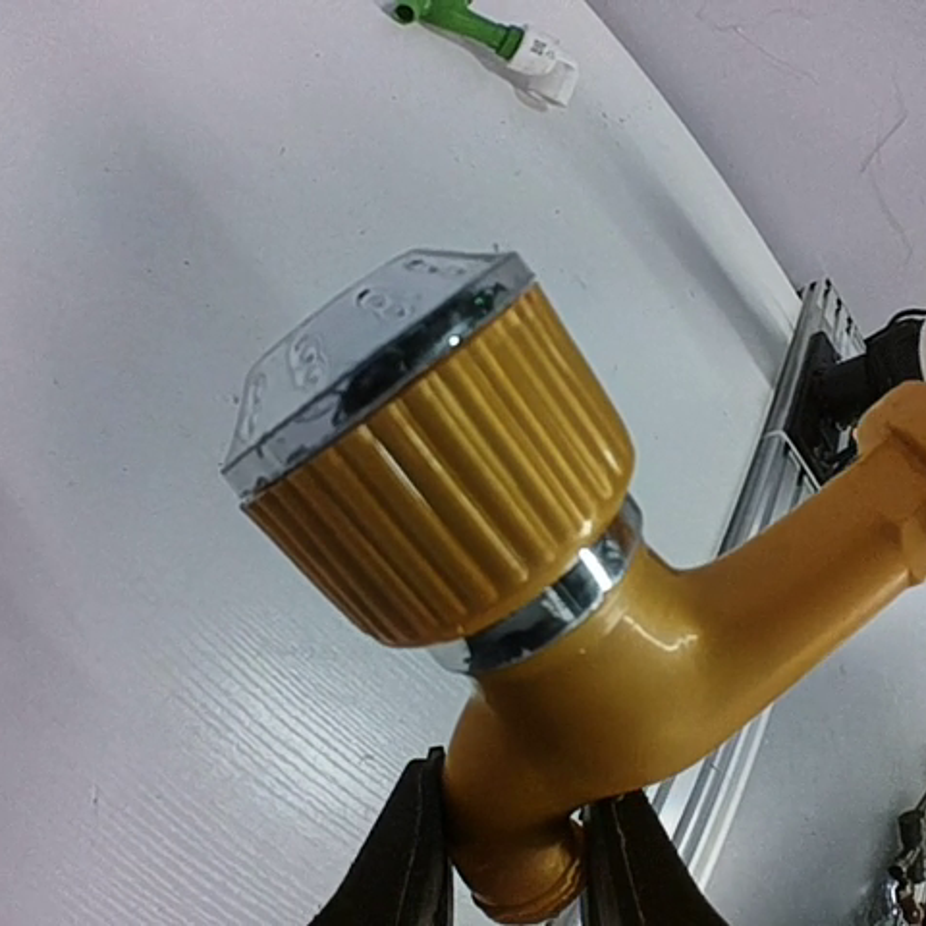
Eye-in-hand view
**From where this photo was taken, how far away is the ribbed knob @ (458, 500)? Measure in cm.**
5.7 centimetres.

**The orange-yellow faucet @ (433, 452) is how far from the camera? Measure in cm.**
5.6 centimetres.

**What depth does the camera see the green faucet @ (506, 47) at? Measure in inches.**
16.7 inches.

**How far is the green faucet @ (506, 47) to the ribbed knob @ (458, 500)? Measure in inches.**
18.7 inches.

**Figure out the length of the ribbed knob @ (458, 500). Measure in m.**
0.035 metres.

